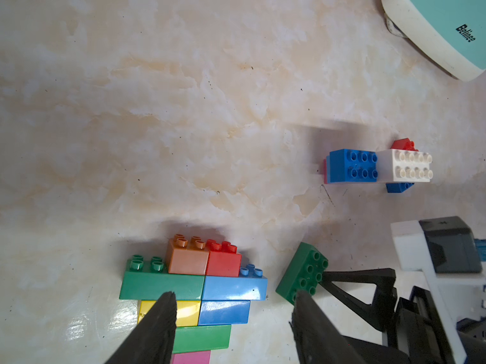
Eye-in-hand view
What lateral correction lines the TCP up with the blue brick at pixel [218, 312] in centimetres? left by 1.2
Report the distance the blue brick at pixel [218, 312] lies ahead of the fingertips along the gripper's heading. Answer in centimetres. 5.5
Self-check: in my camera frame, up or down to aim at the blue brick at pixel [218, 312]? down
